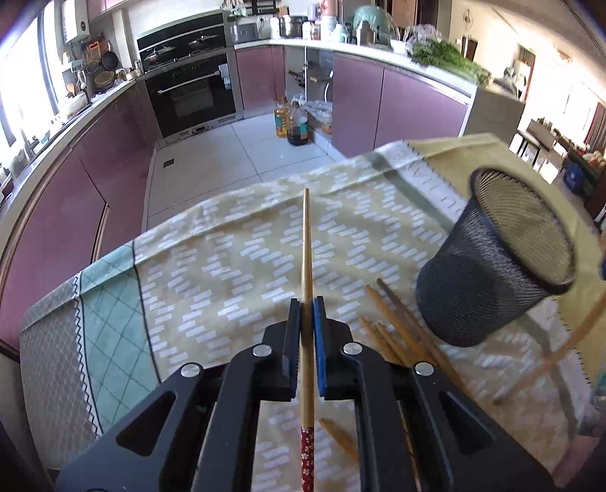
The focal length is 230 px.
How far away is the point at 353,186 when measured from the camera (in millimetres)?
232

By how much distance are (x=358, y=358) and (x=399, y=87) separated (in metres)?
0.96

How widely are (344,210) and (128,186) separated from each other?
1.35 meters

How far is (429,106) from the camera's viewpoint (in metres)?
0.62

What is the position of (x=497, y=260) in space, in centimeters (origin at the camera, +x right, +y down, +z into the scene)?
(8.7, 0.7, 7.9)

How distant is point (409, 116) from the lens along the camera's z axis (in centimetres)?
73.5

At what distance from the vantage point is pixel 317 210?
0.679 ft

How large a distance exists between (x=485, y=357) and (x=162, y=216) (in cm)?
154.5

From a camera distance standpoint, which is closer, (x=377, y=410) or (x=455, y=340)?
(x=377, y=410)

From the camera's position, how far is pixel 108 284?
160mm

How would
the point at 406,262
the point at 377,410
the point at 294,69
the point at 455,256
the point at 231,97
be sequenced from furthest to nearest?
the point at 231,97
the point at 294,69
the point at 406,262
the point at 455,256
the point at 377,410

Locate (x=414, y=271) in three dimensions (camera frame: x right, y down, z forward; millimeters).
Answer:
(87, 21, 171)

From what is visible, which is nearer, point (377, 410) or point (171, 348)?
point (377, 410)

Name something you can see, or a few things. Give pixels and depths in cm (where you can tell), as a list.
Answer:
- red-patterned chopstick [306,246]: 14.5 cm
- mesh cup [492,272]
- cloth-covered counter [235,242]: 18.6 cm

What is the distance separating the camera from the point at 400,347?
13.5cm

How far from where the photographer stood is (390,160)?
0.25 metres

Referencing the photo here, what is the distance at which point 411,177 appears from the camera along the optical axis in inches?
9.47

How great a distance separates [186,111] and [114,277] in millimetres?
2170
